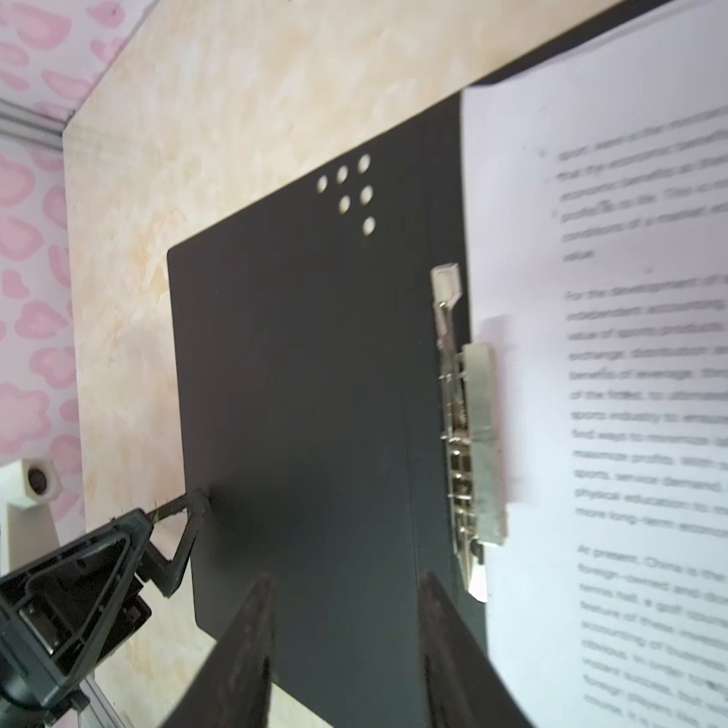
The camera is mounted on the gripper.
Facing the camera, which way do I nudge the metal spine clip at (473, 440) so it gets nearer the black folder at (299, 380), my right or left?
A. right
B. left
=> A
Which side of the black folder at (299, 380), left or right, should a spoon go if it must sit between the black folder at (299, 380) and the metal spine clip at (473, 440) in the picture?
A. left
B. right
=> B
